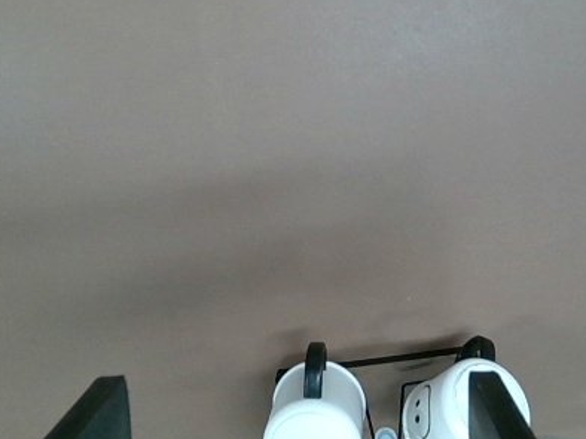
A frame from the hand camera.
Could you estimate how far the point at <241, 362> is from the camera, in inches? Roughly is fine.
Approx. 26in
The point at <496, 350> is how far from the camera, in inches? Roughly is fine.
Approx. 25in
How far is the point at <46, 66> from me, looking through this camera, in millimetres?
Approx. 611mm
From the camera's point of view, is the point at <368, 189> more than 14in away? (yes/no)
Yes
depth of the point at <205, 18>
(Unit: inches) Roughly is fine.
Approx. 23in
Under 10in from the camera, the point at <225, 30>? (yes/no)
No
